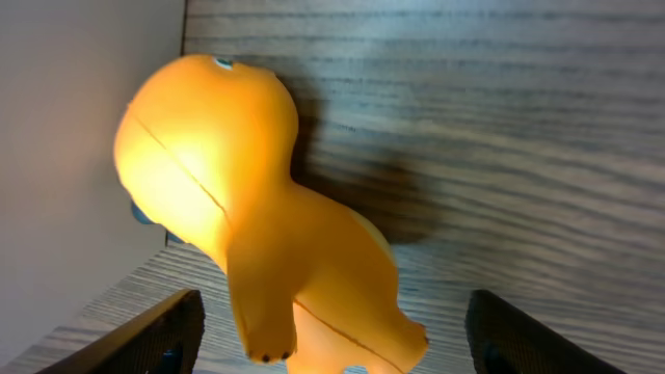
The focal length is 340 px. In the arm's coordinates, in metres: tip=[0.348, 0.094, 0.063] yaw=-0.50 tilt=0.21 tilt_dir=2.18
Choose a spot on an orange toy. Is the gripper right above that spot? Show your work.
Orange toy: at (298, 250)
Spot straight below the gripper: (339, 273)
Offset right in the image ≈ -0.014 m
Offset up in the image ≈ 0.008 m
Image right, in the arm's axes = (cos(yaw), sin(yaw)) = (cos(-0.50), sin(-0.50)) = (0.878, -0.479)
Image up, in the arm's axes = (-sin(yaw), cos(yaw)) = (0.479, 0.878)
Move = offset right · image right + offset up · image up = -0.014 · (0.878, -0.479) + 0.008 · (0.479, 0.878) = (-0.008, 0.014) m
Target = tip + move = (0.348, 0.094) + (-0.008, 0.014) = (0.340, 0.108) m
Length of the move = √((-0.008)² + 0.014²) = 0.016 m
Lined up (within 0.02 m)? 0.016 < 0.02, so yes
